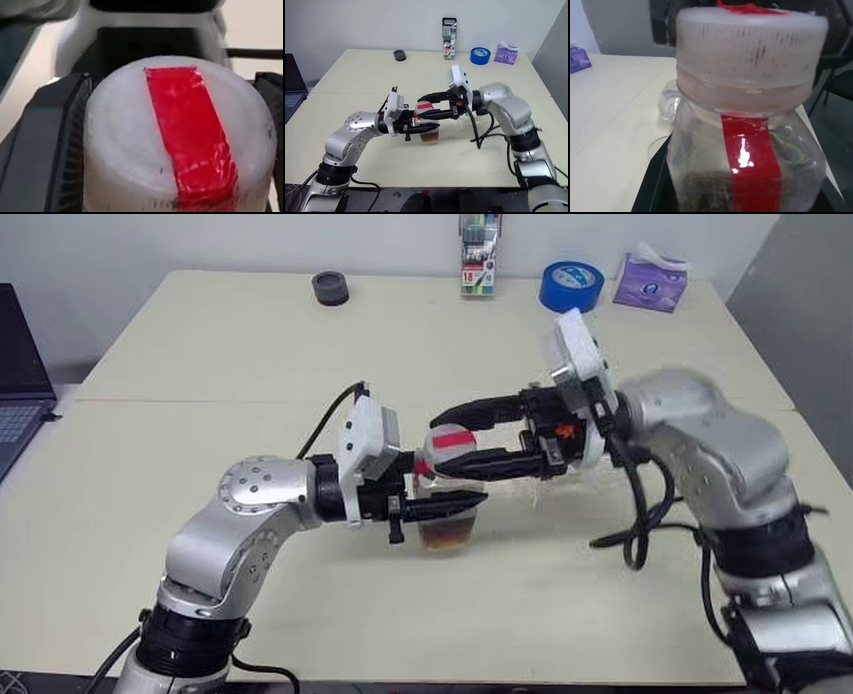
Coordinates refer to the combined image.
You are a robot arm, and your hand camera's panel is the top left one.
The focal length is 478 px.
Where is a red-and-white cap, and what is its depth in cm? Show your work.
Pixel: (177, 164)
Endpoints: (85, 162), (272, 162)
Span in pixels = 272 - 85 = 187 px
Physical span: about 3.3 cm
Distance from the camera = focal length * physical span / span in pixels = 478 * 3.3 / 187 = 8.4 cm
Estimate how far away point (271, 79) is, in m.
0.095
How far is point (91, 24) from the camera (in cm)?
15.9
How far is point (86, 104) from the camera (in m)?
0.093
